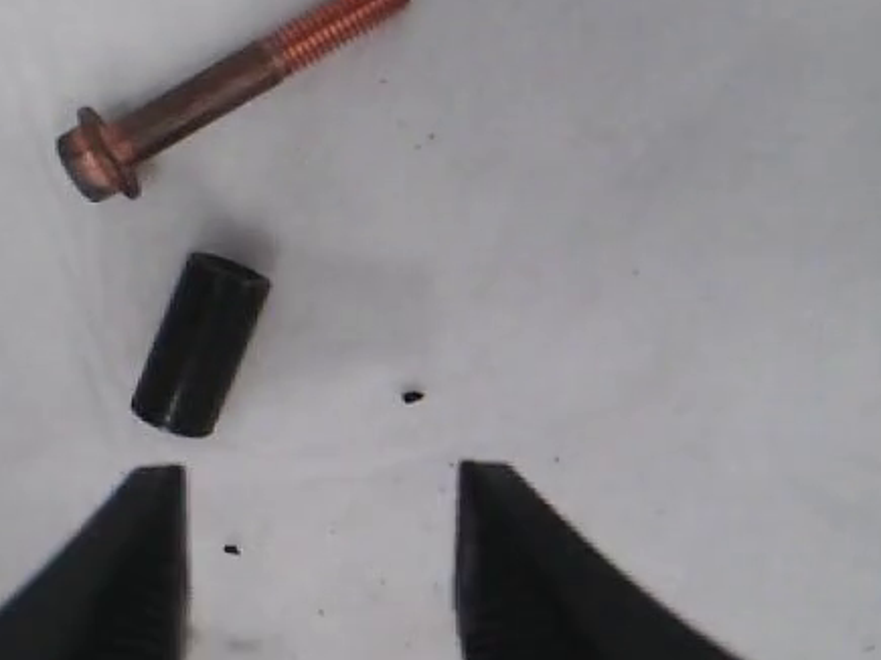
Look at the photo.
Set the gripper width for the black sleeve located at <201, 345>: how wide is it in m? Answer: About 0.018 m
I'd like to know the distance between the black sleeve located at <201, 345> and the loose bolt located at <229, 90>. Measure in m. Answer: About 0.052 m
What distance separates the black sleeve located at <201, 345> from the camera in m? Answer: About 0.202 m
Longest side of the black sleeve located at <201, 345> — how long in m? Answer: About 0.037 m
